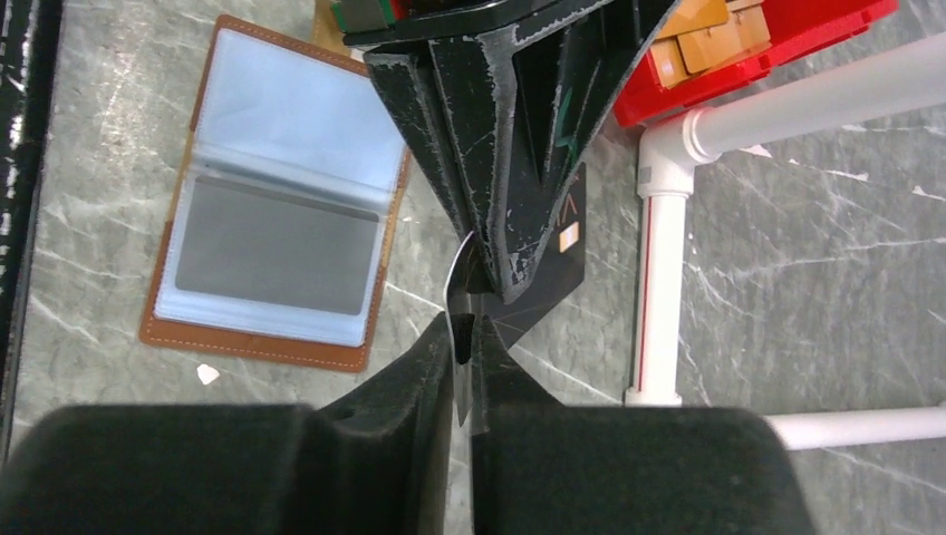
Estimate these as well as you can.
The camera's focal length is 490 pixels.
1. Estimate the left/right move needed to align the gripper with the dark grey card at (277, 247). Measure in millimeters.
left: 95
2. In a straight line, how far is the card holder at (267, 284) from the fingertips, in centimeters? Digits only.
13.1
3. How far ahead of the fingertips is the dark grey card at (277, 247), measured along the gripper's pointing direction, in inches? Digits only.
3.0
